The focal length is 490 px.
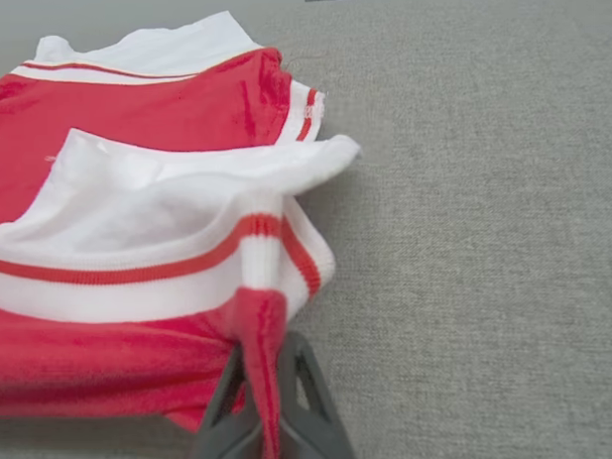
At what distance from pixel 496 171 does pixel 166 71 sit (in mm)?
170

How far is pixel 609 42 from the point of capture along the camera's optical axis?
27.6cm

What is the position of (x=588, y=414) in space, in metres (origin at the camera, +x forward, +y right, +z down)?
(0.128, 0.073, 0.048)

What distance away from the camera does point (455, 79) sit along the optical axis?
0.255m

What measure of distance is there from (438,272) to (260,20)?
263 mm

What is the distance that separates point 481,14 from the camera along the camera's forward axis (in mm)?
324

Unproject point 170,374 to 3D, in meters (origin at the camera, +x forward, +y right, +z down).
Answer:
(0.116, -0.033, 0.036)

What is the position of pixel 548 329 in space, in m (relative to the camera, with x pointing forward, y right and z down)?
(0.146, 0.070, 0.029)

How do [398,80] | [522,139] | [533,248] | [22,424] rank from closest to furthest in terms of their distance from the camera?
[22,424] < [533,248] < [522,139] < [398,80]

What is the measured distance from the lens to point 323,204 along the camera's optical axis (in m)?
0.190

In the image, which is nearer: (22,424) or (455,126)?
(22,424)

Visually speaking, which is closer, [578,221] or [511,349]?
[511,349]

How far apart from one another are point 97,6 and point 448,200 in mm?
676

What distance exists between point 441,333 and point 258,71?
13.9 cm

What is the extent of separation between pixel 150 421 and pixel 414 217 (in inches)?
4.46

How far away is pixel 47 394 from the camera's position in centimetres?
12.1

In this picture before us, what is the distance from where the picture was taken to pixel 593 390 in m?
0.133

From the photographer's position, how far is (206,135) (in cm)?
21.0

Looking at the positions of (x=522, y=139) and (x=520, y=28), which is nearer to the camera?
(x=522, y=139)

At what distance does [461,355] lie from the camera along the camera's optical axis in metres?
0.142

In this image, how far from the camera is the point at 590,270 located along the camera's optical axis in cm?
16.0

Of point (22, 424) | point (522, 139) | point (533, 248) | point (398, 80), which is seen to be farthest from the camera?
point (398, 80)

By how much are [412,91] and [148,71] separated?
0.452 ft
